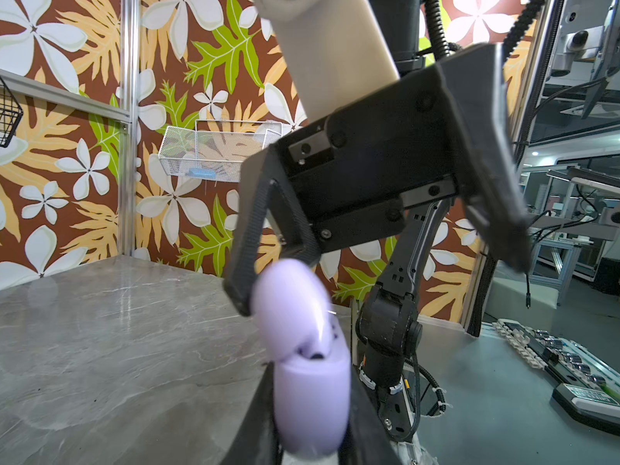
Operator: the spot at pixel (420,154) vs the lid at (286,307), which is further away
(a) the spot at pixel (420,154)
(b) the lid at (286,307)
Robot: a
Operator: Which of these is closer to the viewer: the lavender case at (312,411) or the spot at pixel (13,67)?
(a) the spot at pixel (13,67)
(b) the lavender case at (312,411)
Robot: b
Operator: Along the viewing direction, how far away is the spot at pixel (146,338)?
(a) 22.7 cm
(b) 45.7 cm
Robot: b
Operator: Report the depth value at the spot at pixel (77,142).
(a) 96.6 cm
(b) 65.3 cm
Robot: b
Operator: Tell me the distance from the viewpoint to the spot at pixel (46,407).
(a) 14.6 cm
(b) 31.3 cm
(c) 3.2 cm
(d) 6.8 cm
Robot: b
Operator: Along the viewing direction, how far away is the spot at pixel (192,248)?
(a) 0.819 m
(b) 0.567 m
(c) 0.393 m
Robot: a
